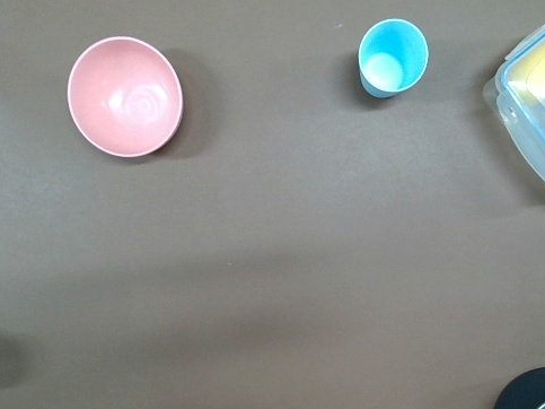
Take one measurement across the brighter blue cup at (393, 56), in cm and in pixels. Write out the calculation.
Physical size ≈ 9.1 cm
Edge pixels: (393, 19), (393, 94)
Apparent size = 94 - 19 = 75 px
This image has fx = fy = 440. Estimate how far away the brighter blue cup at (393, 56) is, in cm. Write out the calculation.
Depth = focal length × physical size / apparent size = 440 × 9.1 / 75 = 53.4 cm
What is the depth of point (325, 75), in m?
0.554
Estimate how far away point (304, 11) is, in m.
0.542
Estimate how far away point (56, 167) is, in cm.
57.5
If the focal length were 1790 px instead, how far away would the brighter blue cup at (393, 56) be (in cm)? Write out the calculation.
Depth = focal length × physical size / apparent size = 1790 × 9.1 / 75 = 217.2 cm
